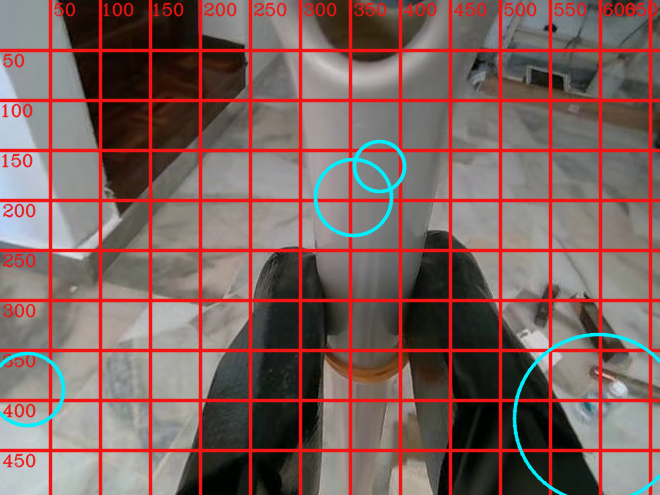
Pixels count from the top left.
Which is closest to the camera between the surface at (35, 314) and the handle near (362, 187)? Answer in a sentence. In the depth comparison of the surface at (35, 314) and the handle near (362, 187), the closer one is the handle near (362, 187).
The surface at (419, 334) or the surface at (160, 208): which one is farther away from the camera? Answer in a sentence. Comparing the surface at (419, 334) with the surface at (160, 208), the object at greater depth is the surface at (160, 208).
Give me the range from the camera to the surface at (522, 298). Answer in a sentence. In camera coordinates, the surface at (522, 298) has a depth of 1162 mm.
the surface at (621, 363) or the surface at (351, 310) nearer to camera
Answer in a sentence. Checking the surface at (621, 363) against the surface at (351, 310), the one with less depth is the surface at (351, 310).
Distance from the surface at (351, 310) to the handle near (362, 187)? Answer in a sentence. Taking depth into account, the handle near (362, 187) and the surface at (351, 310) are 30 mm apart.
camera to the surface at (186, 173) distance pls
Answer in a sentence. The estimated depth of the surface at (186, 173) from the camera is 1328 mm.
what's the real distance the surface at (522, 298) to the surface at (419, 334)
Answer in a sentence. The surface at (419, 334) lies at a distance from the surface at (522, 298) of about 1196 mm.
